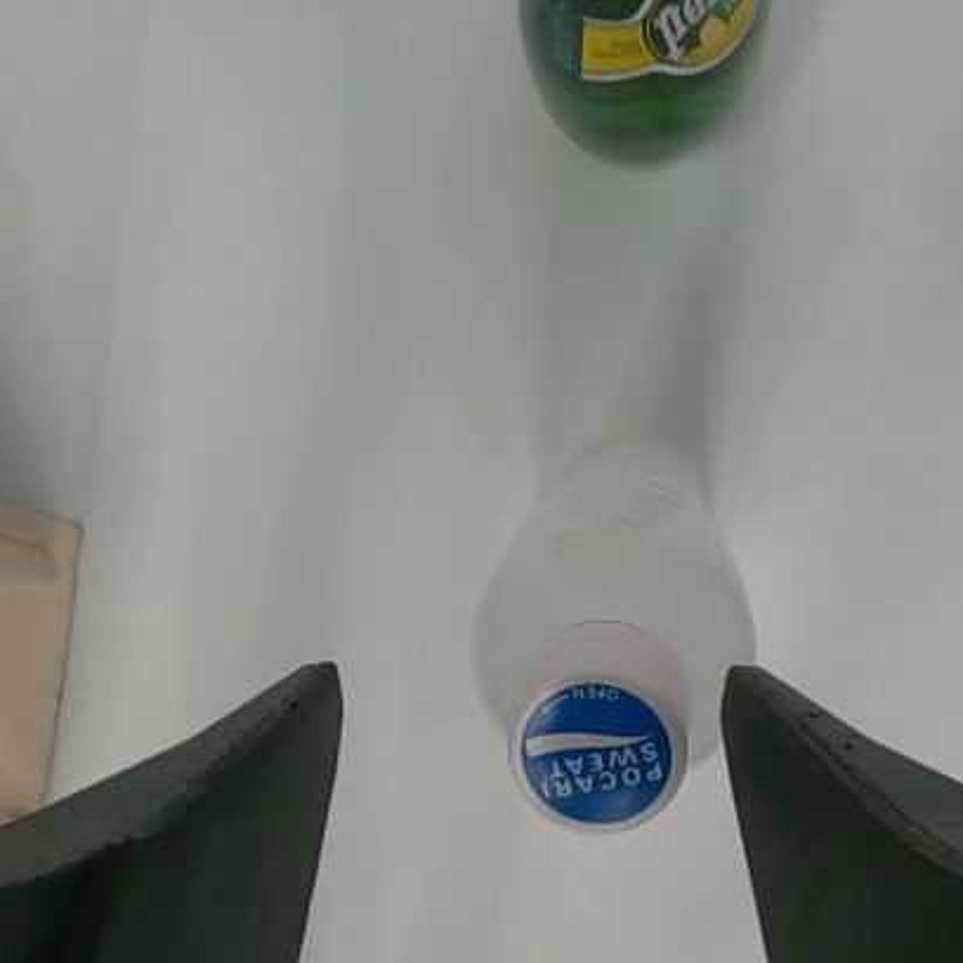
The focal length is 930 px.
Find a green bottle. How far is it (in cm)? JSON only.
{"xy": [638, 76], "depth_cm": 22.1}
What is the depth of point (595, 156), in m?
0.322
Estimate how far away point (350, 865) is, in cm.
39.8
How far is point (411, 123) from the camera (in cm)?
32.6
